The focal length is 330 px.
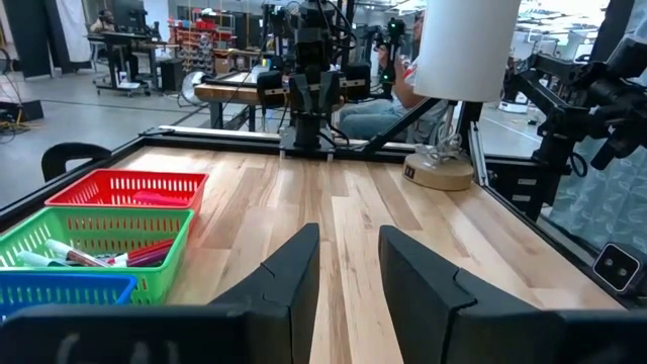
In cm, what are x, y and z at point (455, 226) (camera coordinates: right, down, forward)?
(20.2, 6.6, 50.8)

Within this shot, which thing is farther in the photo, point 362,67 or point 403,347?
point 362,67

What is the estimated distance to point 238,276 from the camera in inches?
14.02

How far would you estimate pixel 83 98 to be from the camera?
4.816 m

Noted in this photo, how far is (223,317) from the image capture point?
0.034 metres

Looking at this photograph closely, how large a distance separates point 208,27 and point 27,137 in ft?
8.118

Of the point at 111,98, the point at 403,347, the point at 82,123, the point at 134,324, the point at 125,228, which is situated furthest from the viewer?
the point at 111,98

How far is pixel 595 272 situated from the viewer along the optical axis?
15.75 inches

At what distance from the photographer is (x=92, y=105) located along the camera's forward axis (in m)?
4.631

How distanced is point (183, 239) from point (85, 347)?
0.338 metres

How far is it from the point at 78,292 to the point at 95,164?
0.398 metres

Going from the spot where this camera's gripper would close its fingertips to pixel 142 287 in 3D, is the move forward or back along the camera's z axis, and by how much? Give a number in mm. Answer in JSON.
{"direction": "forward", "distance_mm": 164}

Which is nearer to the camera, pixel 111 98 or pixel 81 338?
pixel 81 338

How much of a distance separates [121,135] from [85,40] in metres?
2.764

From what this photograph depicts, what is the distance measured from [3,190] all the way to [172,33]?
3125 mm

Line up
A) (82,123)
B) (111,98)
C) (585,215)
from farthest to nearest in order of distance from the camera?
(111,98)
(82,123)
(585,215)

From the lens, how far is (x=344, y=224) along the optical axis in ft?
1.577

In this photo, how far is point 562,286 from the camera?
1.276 ft

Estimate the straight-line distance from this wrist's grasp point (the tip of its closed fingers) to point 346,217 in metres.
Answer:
0.394

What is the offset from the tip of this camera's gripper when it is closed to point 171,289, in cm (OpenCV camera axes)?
(-16.7, 8.7, 22.0)

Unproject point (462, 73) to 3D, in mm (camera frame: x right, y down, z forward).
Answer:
(236, -192, 561)

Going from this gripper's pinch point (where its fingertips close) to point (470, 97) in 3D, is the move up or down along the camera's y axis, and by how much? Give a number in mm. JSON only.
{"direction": "up", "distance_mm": 172}

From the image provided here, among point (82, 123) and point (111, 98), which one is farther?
point (111, 98)

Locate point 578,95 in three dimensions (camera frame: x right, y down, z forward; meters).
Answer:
(0.535, -0.189, 0.684)

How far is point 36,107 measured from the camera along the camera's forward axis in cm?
399.3

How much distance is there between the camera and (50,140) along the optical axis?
3.297m

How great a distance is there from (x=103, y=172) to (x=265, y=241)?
24.4 cm
